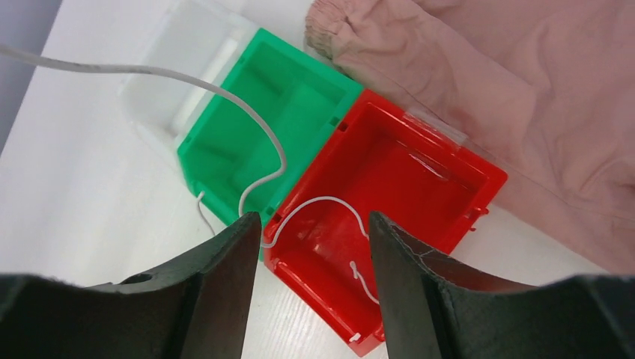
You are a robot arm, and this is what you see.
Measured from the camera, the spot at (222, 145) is 339 mm away.
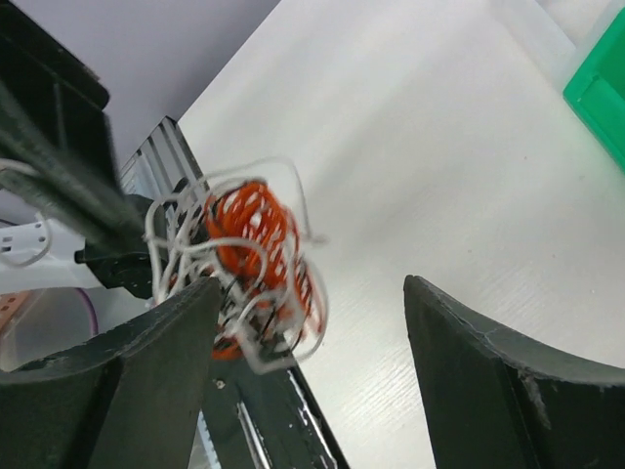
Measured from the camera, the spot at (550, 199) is 316 mm away.
